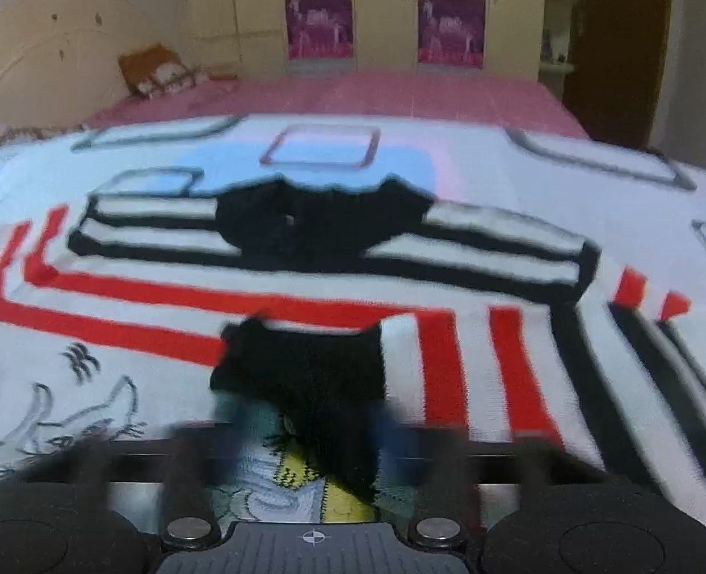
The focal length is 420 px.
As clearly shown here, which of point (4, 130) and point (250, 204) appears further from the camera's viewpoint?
point (4, 130)

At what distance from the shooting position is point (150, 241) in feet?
0.87

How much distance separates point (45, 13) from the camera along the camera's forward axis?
987 millimetres

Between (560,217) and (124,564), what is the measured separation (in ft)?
1.06

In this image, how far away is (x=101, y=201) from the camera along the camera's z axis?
0.31 metres

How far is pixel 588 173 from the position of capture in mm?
361

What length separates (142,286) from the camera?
22.9 cm

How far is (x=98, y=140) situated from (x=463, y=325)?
524mm

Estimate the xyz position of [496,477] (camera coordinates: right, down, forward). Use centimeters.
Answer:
(2.9, 3.7, 7.5)

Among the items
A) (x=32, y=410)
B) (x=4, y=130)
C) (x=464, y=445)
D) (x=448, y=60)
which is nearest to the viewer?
(x=464, y=445)

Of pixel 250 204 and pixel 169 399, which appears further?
pixel 250 204

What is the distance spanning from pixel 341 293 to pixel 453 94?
1.48 m

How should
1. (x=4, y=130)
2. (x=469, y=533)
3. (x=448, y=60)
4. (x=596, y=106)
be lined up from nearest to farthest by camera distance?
(x=469, y=533) < (x=4, y=130) < (x=448, y=60) < (x=596, y=106)

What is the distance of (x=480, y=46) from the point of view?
2.08 m

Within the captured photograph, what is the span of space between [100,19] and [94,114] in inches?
17.79

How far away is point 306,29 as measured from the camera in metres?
2.12

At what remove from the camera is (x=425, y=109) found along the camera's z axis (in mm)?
1270

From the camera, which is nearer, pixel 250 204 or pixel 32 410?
pixel 32 410

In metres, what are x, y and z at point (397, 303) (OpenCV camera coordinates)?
(0.023, 0.008, 0.215)

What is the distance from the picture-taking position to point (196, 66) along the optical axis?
223.1 cm

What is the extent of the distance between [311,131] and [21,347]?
0.35m

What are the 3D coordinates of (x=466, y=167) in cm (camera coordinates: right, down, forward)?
(10.1, -10.5, 35.5)

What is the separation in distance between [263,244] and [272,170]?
121 millimetres
